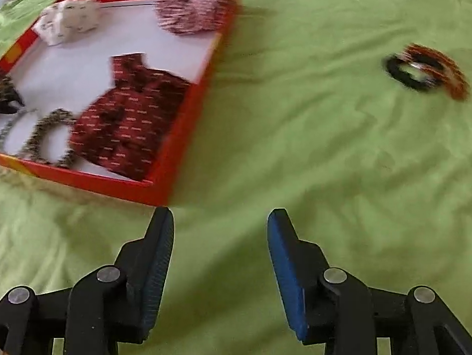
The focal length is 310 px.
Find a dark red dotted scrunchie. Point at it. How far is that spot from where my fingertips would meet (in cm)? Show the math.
Where the fingertips would meet: at (221, 221), depth ~ 12.9 cm
Dark red dotted scrunchie: at (130, 112), depth ~ 19.4 cm
Ahead = object depth - fingertip depth = 19.4 - 12.9 = 6.5 cm
Right of the fingertips ~ -5.9 cm
Down from the fingertips ~ -5.3 cm
Total distance = sqrt(ahead**2 + right**2 + down**2) = sqrt(6.5**2 + (-5.9)**2 + (-5.3)**2) = 10.3 cm
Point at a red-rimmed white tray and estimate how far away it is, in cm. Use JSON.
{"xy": [195, 102], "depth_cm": 21.9}
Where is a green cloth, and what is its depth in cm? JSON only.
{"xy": [325, 192], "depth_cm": 17.3}
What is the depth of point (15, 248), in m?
0.175
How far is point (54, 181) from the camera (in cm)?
20.3
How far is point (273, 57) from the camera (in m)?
0.266
